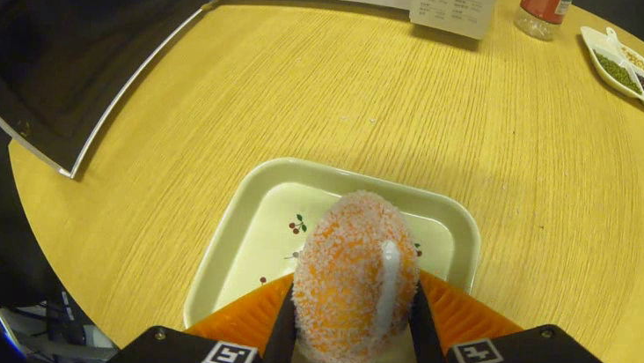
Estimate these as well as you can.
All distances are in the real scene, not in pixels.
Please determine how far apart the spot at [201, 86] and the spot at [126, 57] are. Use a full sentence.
The 3D distance between the spot at [201, 86] and the spot at [126, 57] comes to 12.5 cm.
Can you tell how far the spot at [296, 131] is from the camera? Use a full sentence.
The distance from the camera to the spot at [296, 131] is 21.3 cm.
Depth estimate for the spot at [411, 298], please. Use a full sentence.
The camera sees the spot at [411, 298] at a depth of 11.1 cm.
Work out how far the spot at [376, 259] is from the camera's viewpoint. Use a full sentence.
The camera's distance to the spot at [376, 259] comes out to 10.5 cm.
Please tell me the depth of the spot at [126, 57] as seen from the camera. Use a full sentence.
The camera depth at the spot at [126, 57] is 24.6 cm.
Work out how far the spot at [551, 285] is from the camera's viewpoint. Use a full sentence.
In camera coordinates, the spot at [551, 285] has a depth of 12.3 cm.
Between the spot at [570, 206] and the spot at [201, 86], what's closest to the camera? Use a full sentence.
Checking the spot at [570, 206] against the spot at [201, 86], the one with less depth is the spot at [570, 206].
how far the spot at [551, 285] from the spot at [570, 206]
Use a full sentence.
A string stretched from the spot at [551, 285] to the spot at [570, 206] would measure 6.6 cm.
